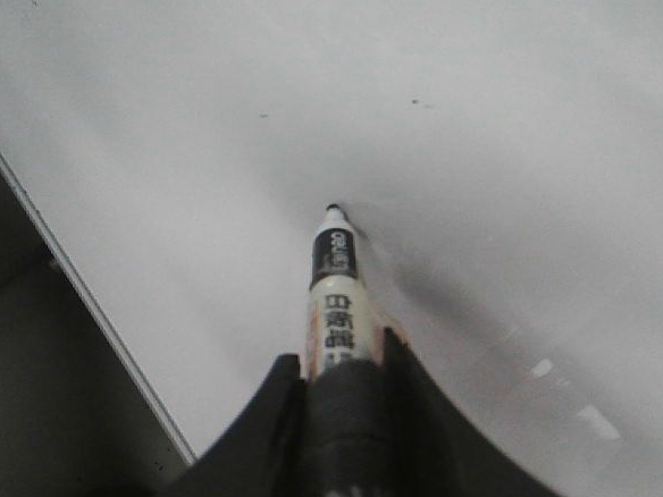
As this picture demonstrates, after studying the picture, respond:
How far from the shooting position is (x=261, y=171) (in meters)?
0.227

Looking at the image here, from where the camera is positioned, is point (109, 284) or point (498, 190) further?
point (109, 284)

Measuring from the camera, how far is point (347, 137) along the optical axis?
0.190 meters

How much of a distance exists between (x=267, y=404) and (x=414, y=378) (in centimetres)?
2.5

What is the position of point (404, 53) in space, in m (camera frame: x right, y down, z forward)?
(0.022, -0.057, 0.164)

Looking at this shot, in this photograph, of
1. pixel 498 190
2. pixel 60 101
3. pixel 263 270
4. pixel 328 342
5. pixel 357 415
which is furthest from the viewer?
pixel 60 101

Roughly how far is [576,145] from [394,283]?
80 millimetres

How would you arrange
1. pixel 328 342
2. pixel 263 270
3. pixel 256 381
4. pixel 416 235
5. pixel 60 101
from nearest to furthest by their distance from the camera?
pixel 328 342
pixel 416 235
pixel 263 270
pixel 256 381
pixel 60 101

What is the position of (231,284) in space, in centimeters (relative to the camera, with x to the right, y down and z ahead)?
(-5.0, 1.8, 27.6)

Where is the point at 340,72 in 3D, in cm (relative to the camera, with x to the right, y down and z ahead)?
(0.3, -5.8, 18.3)

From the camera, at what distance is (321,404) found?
91mm

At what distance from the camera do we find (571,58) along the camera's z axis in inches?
5.15

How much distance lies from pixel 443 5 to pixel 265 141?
0.299 feet

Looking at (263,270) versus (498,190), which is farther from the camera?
(263,270)

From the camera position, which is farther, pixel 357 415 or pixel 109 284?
pixel 109 284

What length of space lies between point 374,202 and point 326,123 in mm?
33

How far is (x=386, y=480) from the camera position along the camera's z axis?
73 mm

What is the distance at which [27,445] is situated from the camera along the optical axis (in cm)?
103.2

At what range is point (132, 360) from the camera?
1.311 ft

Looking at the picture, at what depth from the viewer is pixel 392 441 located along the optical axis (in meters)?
0.082

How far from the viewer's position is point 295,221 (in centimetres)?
22.4

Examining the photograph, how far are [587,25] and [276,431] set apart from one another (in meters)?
0.112

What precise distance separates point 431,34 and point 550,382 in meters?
0.106
